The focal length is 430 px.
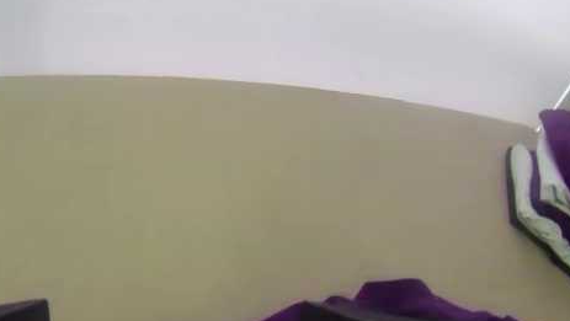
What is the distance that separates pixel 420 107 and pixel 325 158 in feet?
0.874

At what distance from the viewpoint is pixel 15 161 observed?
13.17 inches

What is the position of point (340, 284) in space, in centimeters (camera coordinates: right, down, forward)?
(5.4, 11.1, 37.8)

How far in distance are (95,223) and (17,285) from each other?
8.6cm

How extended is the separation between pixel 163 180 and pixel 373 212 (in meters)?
0.228

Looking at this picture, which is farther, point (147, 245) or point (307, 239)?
point (307, 239)

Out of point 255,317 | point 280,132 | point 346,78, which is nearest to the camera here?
point 255,317

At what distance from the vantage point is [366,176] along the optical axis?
496mm

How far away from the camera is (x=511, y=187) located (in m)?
0.599

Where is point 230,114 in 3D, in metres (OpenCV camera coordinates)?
(-0.061, -0.052, 0.483)

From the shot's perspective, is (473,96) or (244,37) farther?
(473,96)

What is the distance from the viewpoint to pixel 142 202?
359 millimetres

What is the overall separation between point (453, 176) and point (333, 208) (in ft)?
0.778

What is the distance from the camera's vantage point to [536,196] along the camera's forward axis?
54.7 cm

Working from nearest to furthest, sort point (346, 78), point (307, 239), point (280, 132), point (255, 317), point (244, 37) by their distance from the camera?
point (255, 317), point (307, 239), point (280, 132), point (244, 37), point (346, 78)

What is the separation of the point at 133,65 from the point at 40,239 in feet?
1.200

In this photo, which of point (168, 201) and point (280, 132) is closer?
point (168, 201)

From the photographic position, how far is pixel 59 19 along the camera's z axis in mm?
495

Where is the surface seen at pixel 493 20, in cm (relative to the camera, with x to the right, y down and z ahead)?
(43.3, -28.2, 75.2)

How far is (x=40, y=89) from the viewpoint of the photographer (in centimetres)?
40.8

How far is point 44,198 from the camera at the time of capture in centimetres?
32.2

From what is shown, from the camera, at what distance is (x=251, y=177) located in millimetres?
428

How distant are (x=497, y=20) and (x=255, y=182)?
0.658 m
